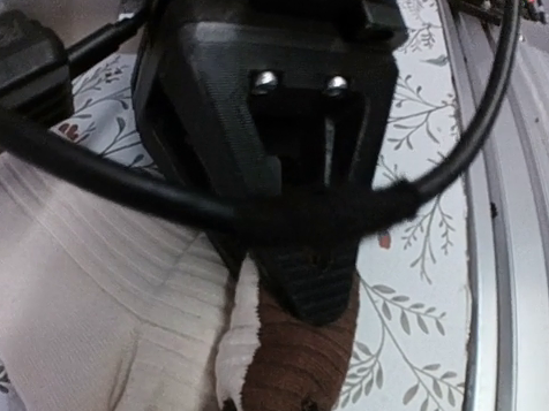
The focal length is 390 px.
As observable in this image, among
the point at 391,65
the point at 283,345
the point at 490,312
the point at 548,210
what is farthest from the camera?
the point at 548,210

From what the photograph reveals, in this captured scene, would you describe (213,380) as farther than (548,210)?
No

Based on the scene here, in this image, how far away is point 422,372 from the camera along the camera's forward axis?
0.117 m

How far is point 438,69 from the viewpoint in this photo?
0.756 feet

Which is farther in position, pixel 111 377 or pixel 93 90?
pixel 93 90

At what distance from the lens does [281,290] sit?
0.321ft

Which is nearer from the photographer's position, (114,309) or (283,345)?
(283,345)

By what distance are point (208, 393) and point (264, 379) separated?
27 millimetres

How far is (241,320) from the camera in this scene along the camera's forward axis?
0.096m

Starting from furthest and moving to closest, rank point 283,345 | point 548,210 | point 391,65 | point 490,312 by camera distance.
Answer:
point 548,210, point 490,312, point 391,65, point 283,345

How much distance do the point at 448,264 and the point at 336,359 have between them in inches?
2.87

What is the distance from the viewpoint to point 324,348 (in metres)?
0.094

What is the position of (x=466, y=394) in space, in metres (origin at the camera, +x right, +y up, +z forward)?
(0.066, -0.064, 0.113)

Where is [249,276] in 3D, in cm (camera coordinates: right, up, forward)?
(-0.7, -1.9, 10.4)

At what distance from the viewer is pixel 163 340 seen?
0.107 meters

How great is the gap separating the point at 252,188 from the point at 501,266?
0.117m

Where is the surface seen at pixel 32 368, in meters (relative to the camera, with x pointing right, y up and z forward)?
(-0.074, -0.049, 0.097)

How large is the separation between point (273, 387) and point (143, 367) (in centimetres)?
4.4

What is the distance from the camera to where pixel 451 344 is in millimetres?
123

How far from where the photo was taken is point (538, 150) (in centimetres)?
19.4

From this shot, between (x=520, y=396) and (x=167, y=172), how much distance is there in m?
0.146

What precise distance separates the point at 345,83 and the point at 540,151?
0.165 metres

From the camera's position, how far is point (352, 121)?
0.356ft
